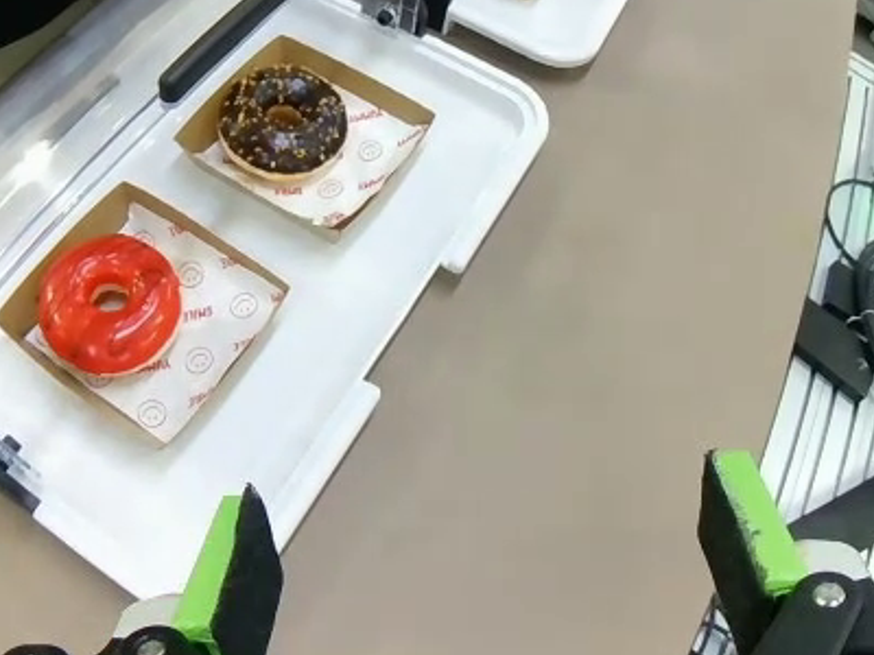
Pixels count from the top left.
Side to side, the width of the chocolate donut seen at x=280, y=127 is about 0.091 meters.
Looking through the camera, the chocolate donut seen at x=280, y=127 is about 0.546 meters away.
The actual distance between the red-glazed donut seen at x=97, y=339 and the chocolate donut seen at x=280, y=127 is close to 0.198 meters.
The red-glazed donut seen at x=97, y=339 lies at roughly 0.442 meters from the camera.
